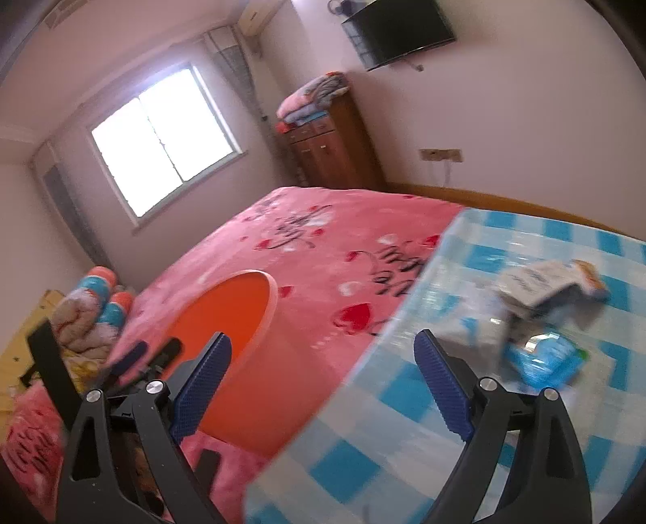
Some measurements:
Q: Pixel (279, 198) — depth? Report lengths in centimetres. Digits only.
A: 152.0
Q: For this image, determine the depth of pixel (189, 247). Report lengths in centimetres. Digits only.
A: 243.3
Q: Is the distance from the camera to pixel (483, 372) smaller than the distance from the camera to pixel (246, 454)? Return a boolean.
A: true
Q: I'd like to know which is nearer the camera: pixel (281, 333) or pixel (295, 141).
A: pixel (281, 333)
Q: Distance of pixel (189, 247) relative to pixel (279, 198)? Report lengths in centimetres. Digits only.
A: 151.3
Q: Quick one: depth of pixel (452, 214)? Report lengths in centimetres. Digits only.
A: 61.4
Q: Distance from pixel (483, 372) to pixel (295, 141)? Report lengths in centimetres. Digits only.
A: 252.0
